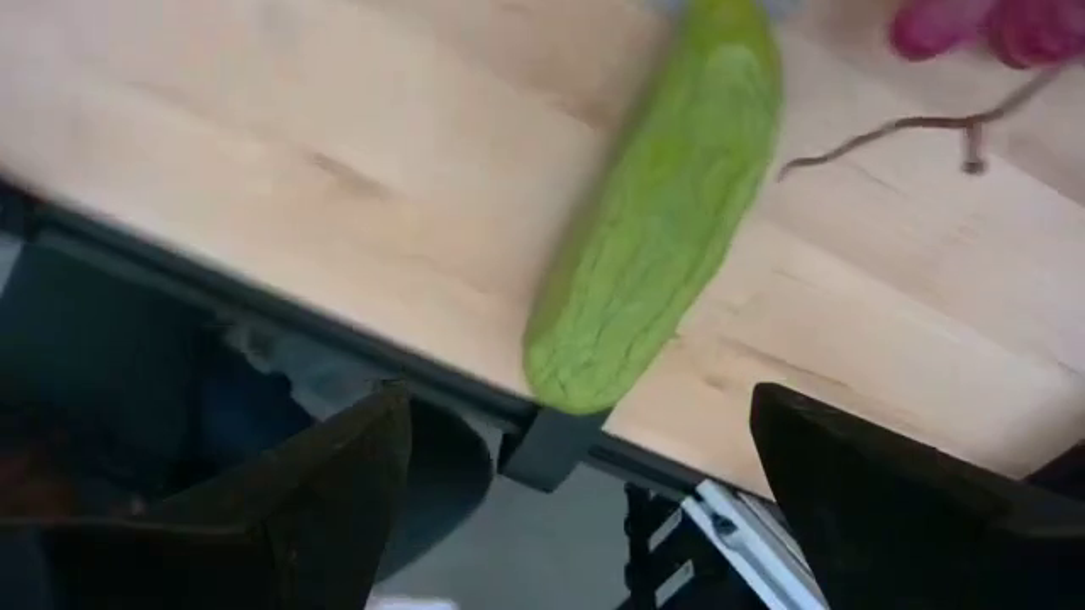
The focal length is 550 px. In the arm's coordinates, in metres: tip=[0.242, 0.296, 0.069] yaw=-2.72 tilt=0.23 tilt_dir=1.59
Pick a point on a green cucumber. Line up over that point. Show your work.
Green cucumber: at (670, 195)
Spot straight below the gripper: (593, 249)
Error right in the image ≈ 0.021 m
Error up in the image ≈ 0.017 m
Image right, in the arm's axes = (cos(yaw), sin(yaw)) = (cos(-2.72), sin(-2.72)) = (-0.912, -0.409)
Image up, in the arm's axes = (-sin(yaw), cos(yaw)) = (0.409, -0.912)
Move = error right × image right + error up × image up = 0.021 × (-0.912, -0.409) + 0.017 × (0.409, -0.912) = (-0.012, -0.024) m
Target = tip + move = (0.242, 0.296) + (-0.012, -0.024) = (0.230, 0.272) m
Distance to move = √((-0.012)² + (-0.024)²) = 0.027 m
Lined up before the move (within 0.02 m)? 0.027 ≥ 0.02, so no
